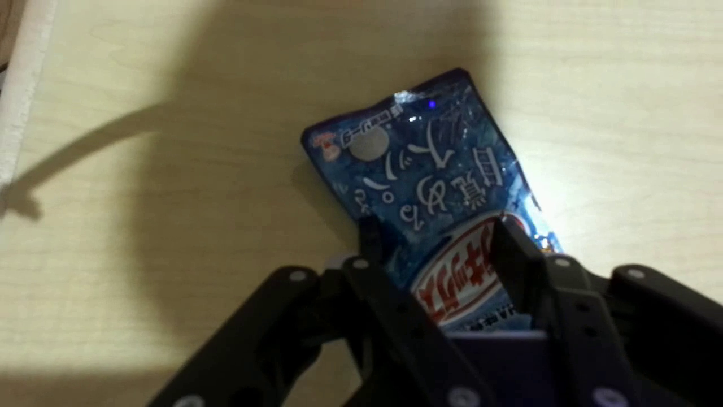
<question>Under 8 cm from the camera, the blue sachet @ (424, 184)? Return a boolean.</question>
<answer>false</answer>
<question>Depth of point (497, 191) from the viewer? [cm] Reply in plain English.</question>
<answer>Along the camera's viewing axis, point (497, 191) is 16.2 cm out.</answer>
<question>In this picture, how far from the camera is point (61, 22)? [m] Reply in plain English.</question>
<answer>Relative to the camera, point (61, 22) sits at a depth of 0.196 m.</answer>
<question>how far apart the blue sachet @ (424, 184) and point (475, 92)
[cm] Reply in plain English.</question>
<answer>A straight line from the blue sachet @ (424, 184) to point (475, 92) would be 4.5 cm long.</answer>
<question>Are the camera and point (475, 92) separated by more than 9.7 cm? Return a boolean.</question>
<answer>true</answer>
